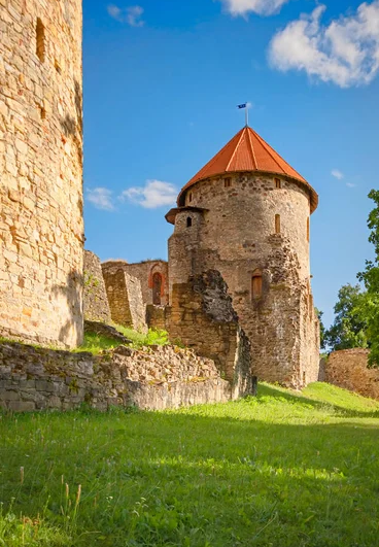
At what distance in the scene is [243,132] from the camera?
32.3 metres

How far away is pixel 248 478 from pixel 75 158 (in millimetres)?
8996

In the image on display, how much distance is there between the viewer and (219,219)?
27.3 meters

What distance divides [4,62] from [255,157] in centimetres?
2099

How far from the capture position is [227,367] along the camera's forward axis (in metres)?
14.1

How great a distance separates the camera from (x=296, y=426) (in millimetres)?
9770

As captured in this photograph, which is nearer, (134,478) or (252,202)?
(134,478)

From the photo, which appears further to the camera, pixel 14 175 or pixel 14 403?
pixel 14 175

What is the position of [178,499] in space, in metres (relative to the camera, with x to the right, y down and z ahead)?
(-0.08, 1.67, 4.03)

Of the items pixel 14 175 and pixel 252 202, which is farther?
pixel 252 202

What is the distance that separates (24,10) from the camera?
9.54m

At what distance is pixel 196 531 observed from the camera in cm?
340

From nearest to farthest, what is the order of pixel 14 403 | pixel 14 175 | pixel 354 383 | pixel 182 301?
pixel 14 403 < pixel 14 175 < pixel 182 301 < pixel 354 383

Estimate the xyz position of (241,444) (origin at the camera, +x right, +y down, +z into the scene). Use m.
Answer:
(0.63, 2.06, 6.53)

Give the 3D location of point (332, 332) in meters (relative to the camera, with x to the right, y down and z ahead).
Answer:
(13.67, 5.62, 51.37)

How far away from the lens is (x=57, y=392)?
7.41 meters

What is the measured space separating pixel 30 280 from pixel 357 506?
261 inches

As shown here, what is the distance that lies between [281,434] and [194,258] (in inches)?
769

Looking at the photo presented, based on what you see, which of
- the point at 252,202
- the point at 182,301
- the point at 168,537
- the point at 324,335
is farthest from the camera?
the point at 324,335

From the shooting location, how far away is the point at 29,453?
446cm

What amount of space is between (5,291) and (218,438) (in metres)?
4.18

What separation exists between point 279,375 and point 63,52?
18527 millimetres

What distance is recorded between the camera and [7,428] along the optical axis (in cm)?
545
